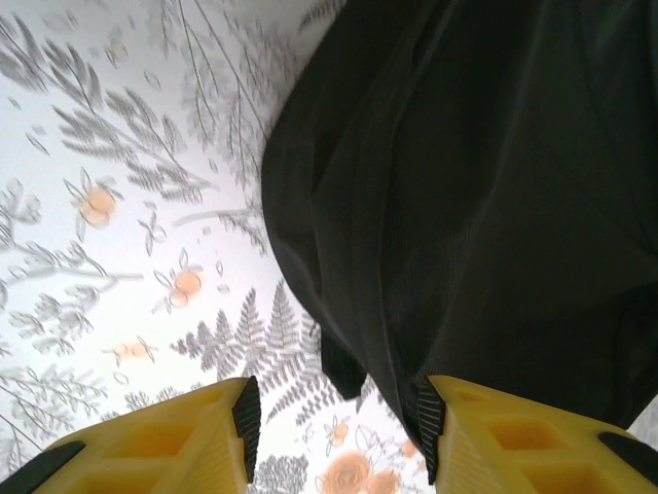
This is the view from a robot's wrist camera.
How far is pixel (255, 204) from where the picture was taken? Reply in plain English.

Pixel (255, 204) appears at a camera distance of 22cm.

What depth would a depth sensor at the camera report for pixel (48, 339)? Reply in plain English.

From the viewpoint of this photo, pixel (48, 339) is 19cm away.

Depth-wise, pixel (413, 477) or pixel (131, 192): which comes first? Reply in plain English.

Between pixel (413, 477) and pixel (131, 192), the lens is nearest to pixel (131, 192).

Is pixel (78, 406) at a shallower depth than pixel (367, 427)? Answer yes or no.

yes

